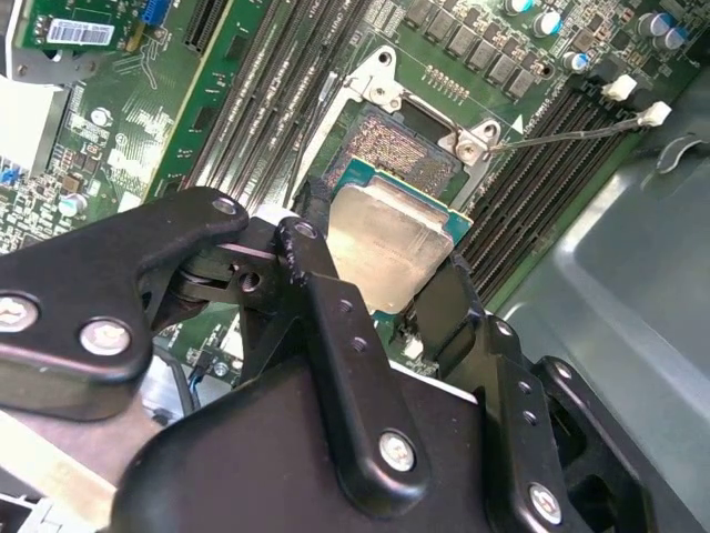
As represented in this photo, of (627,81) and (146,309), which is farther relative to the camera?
(627,81)

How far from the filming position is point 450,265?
143 mm

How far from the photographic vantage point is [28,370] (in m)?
0.051

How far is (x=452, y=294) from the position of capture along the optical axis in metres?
0.135

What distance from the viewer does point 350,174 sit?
0.431ft

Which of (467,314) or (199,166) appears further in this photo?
(199,166)

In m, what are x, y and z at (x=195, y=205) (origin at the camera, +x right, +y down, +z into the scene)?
(-0.035, -0.013, 0.097)

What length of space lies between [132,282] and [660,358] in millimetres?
161

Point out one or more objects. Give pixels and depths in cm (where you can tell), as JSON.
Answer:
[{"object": "cpu", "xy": [394, 247], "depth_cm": 14.1}, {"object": "wire lever", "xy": [577, 131]}]

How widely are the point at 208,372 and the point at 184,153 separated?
0.423ft

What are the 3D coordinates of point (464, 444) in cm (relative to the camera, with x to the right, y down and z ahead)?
(2.0, 3.2, 7.8)

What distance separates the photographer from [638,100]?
17.4 cm

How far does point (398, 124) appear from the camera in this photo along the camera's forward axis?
7.49 inches

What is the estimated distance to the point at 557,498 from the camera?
0.068m

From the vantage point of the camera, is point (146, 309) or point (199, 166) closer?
point (146, 309)

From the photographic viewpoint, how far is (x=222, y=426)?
0.193 feet

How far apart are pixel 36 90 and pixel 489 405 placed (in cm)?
20.5

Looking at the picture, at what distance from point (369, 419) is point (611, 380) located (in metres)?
0.134
